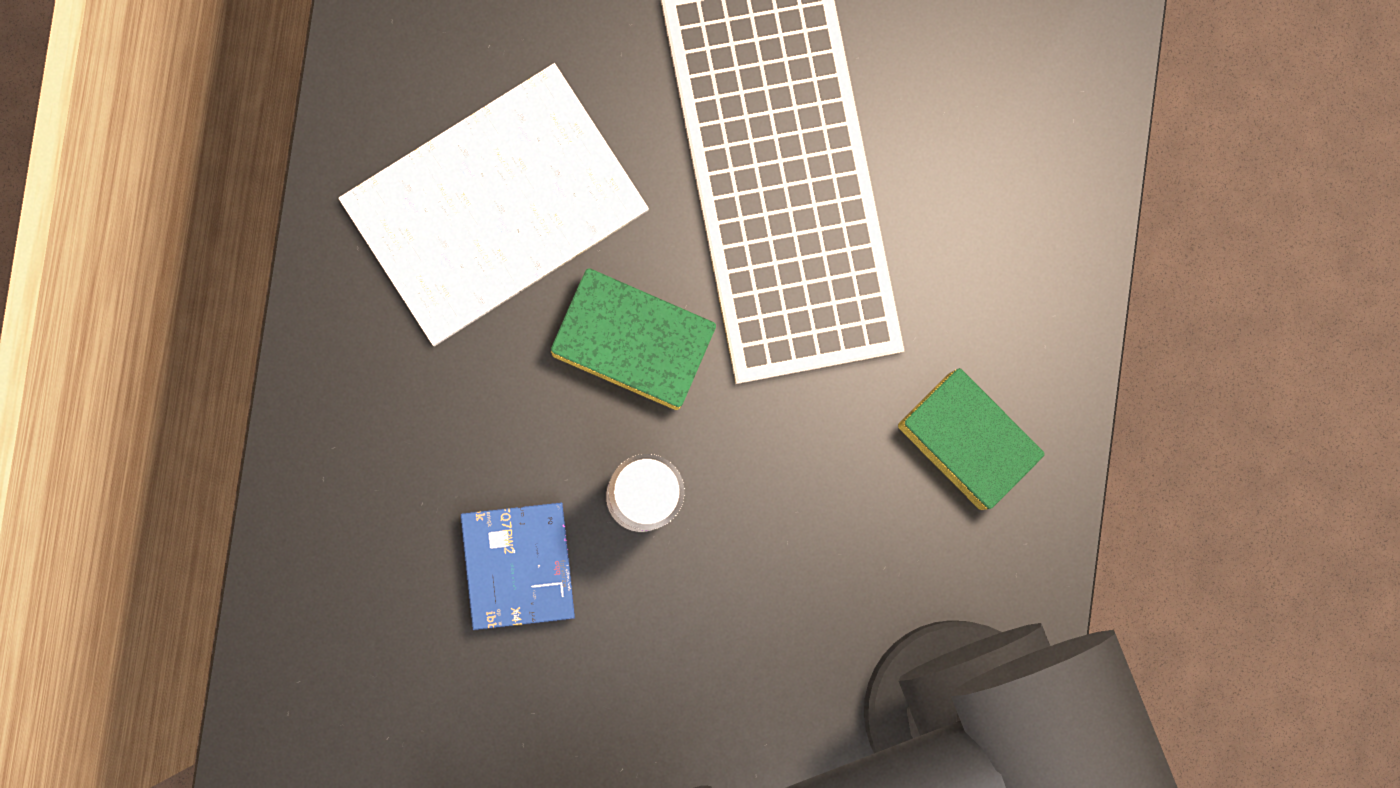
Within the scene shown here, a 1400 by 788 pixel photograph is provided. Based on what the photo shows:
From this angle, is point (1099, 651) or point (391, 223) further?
point (391, 223)

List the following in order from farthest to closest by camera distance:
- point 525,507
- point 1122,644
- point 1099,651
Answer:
point 1122,644 > point 525,507 > point 1099,651

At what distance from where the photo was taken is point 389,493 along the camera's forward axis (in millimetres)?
1739

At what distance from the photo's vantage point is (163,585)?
217.6 cm

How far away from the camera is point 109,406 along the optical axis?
182.2 centimetres

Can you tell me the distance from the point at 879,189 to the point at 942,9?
0.15 meters

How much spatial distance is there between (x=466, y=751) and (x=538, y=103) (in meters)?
0.49

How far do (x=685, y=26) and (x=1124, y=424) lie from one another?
1.02 metres

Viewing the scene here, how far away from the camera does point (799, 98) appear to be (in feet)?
5.78

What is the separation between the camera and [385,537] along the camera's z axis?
5.698 ft

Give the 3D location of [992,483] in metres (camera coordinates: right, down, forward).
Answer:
(0.218, 0.067, 1.723)

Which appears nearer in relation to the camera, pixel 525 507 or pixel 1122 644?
pixel 525 507

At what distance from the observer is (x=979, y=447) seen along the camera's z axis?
67.89 inches

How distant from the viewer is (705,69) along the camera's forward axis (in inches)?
69.21

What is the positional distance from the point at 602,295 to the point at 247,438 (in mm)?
288

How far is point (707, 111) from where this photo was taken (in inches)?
69.13

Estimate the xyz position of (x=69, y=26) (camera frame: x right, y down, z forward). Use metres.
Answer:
(-0.426, -0.248, 1.561)
